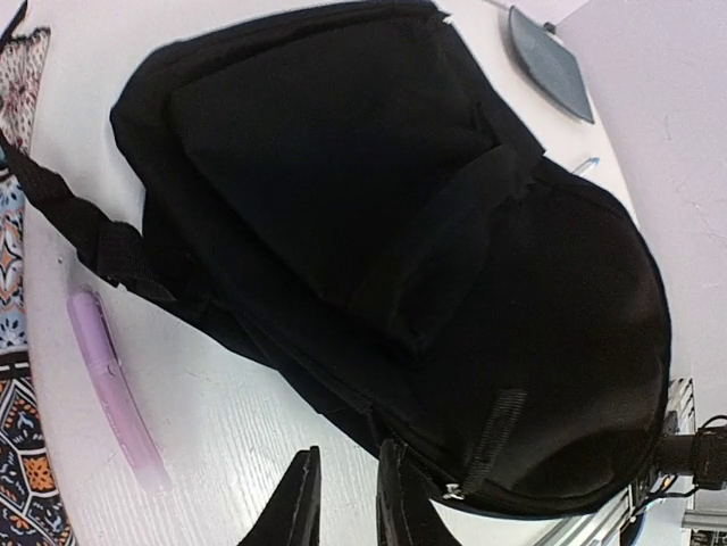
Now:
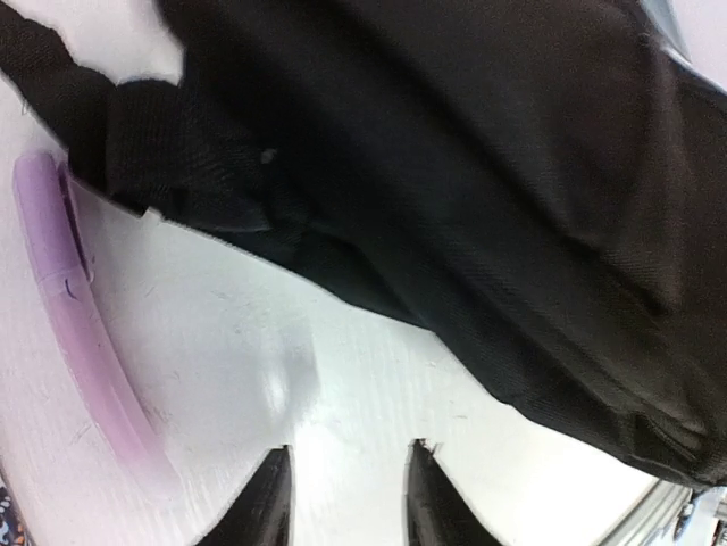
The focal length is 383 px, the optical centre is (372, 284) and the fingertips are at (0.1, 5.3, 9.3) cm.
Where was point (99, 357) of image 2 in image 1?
[126, 408]
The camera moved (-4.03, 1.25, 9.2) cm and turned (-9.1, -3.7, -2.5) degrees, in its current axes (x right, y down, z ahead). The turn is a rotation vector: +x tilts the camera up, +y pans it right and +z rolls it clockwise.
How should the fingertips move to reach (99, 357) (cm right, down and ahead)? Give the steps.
In image 1: (126, 408)
Lens distortion: too large to triangulate
Depth by eye ~ 11.0 cm
Right of the camera ~ -9.7 cm
Down from the camera ~ 2.6 cm
Offset = (right, down, depth) - fingertips = (-9.7, 2.6, 11.0) - (0.1, 5.3, 9.3) = (-9.8, -2.7, 1.7) cm
Between the fingers? no
